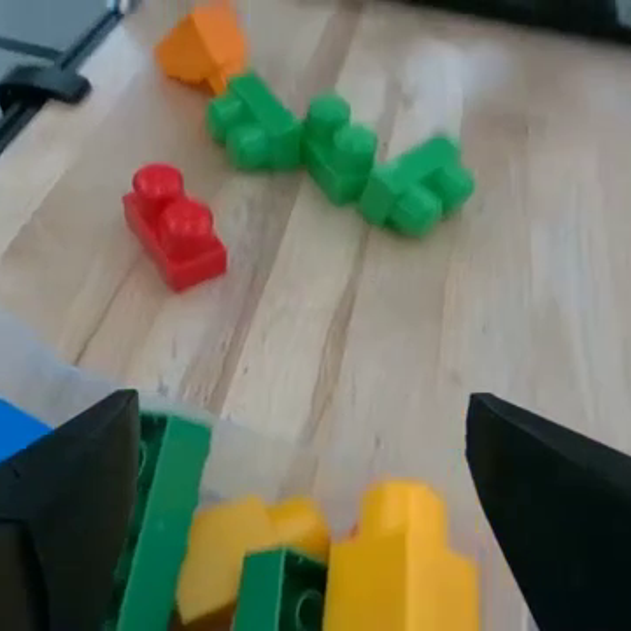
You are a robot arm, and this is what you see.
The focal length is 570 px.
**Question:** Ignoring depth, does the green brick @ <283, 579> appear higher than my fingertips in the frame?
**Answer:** no

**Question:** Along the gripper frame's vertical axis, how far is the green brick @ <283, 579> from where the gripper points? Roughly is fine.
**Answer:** 7cm down

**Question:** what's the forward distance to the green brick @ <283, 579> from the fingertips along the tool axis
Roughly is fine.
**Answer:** roughly 3cm

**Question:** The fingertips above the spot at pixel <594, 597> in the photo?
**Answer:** yes

